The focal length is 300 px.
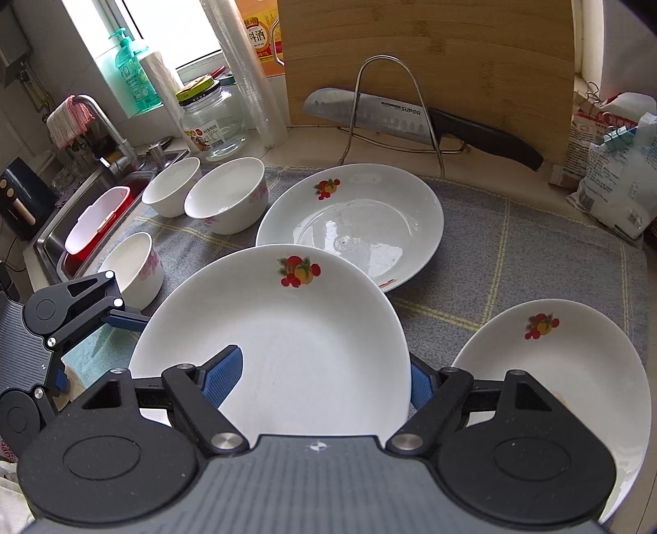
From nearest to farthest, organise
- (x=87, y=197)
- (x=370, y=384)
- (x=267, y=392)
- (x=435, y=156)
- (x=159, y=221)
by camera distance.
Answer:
1. (x=370, y=384)
2. (x=267, y=392)
3. (x=435, y=156)
4. (x=159, y=221)
5. (x=87, y=197)

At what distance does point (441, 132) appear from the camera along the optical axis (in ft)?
0.912

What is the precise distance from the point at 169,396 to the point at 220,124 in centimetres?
50.7

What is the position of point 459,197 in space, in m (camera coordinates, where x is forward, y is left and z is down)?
(0.303, -0.154, -0.091)

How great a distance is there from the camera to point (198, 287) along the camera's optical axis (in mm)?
181

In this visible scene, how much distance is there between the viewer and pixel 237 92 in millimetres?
479

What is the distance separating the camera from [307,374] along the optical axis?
0.153 meters

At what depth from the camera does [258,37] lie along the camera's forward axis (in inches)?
14.71

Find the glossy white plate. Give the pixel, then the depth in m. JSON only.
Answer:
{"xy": [349, 222], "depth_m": 0.319}

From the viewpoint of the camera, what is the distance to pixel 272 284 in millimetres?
179

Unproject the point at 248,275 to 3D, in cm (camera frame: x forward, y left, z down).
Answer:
(18.1, 4.2, -0.4)

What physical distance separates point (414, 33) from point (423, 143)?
0.130m

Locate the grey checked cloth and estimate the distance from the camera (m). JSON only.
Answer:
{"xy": [513, 246], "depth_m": 0.252}

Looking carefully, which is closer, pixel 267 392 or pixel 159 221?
pixel 267 392

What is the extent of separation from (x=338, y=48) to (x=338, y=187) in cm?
17.8

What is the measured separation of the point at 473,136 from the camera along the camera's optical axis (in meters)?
0.257

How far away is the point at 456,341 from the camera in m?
0.221

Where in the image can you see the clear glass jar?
[214,122]

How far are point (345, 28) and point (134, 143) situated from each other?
865 mm

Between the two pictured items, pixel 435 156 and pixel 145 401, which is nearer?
pixel 145 401
